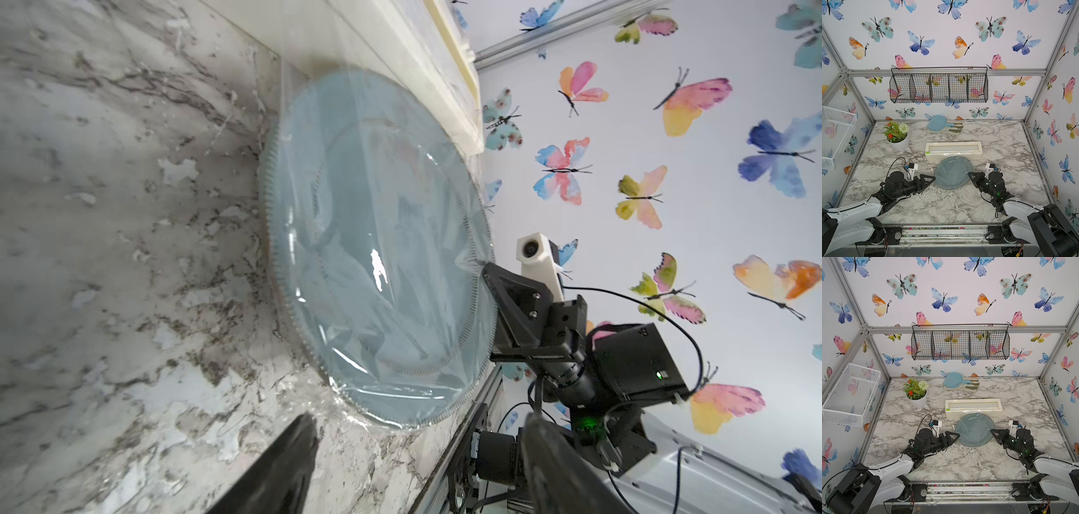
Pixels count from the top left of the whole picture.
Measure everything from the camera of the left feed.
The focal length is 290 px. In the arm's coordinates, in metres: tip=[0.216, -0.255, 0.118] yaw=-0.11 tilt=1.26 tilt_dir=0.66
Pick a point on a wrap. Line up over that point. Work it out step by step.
Wrap: pixel (378, 267)
Going straight down, the gripper lands at: (217, 401)
Error right in the picture ~ 0.040 m
Error up in the picture ~ 0.064 m
Picture right, in the arm's axes = (cos(yaw), sin(yaw)) = (cos(-0.11), sin(-0.11)) = (0.994, -0.110)
Picture up, in the arm's axes = (-sin(yaw), cos(yaw)) = (0.110, 0.994)
Move = error right * picture right + error up * picture up = 0.040 * (0.994, -0.110) + 0.064 * (0.110, 0.994) = (0.047, 0.059) m
Goal = tip + move = (0.216, -0.255) + (0.047, 0.059) = (0.263, -0.196) m
Length of the move = sqrt(0.047**2 + 0.059**2) = 0.075 m
Lined up before moving (within 0.02 m)? 0.075 >= 0.02, so no
